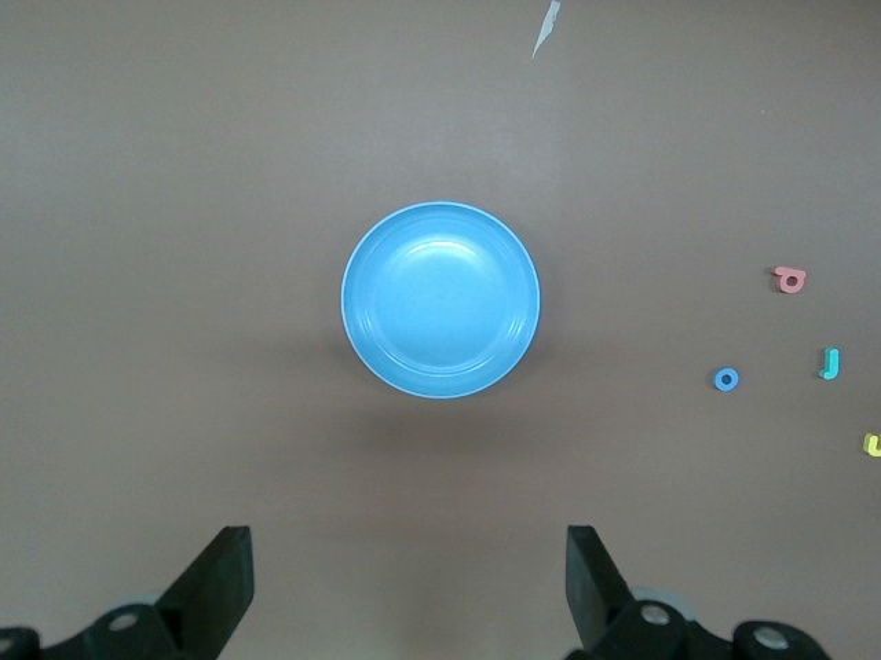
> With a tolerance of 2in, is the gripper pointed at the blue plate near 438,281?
no
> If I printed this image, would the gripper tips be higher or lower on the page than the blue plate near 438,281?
lower
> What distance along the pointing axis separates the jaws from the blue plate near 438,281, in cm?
39
